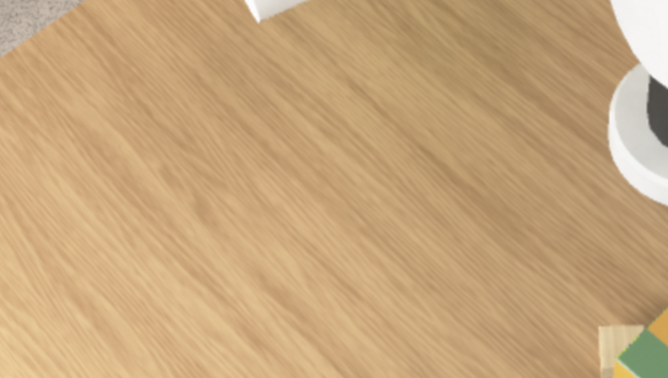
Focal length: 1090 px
How much distance separates the camera from point x=41, y=244?
[A] 22.4 in [B] 61.7 in [C] 13.5 in [D] 37.2 in
Answer: D
Let me know the depth of point x=198, y=265.
[A] 57.1 in [B] 22.1 in [C] 91.8 in [D] 35.6 in
Answer: D
Where along the depth axis is point x=658, y=102, counting from the camera?
[A] 50.9 in [B] 19.7 in [C] 31.7 in
Answer: C
Point x=599, y=162 is how far from point x=524, y=235?
[A] 6.0 in [B] 2.1 in [C] 3.6 in
Answer: C
i need the depth for point x=324, y=325
[A] 33.6 in [B] 23.0 in
Answer: A
Checking: how far is point x=546, y=194 from my camera right now?
[A] 34.4 in [B] 21.2 in
Answer: A
Estimate the real-world distance between point x=198, y=265 and point x=546, y=194.
[A] 7.5 in [B] 11.4 in [C] 17.2 in
Answer: B
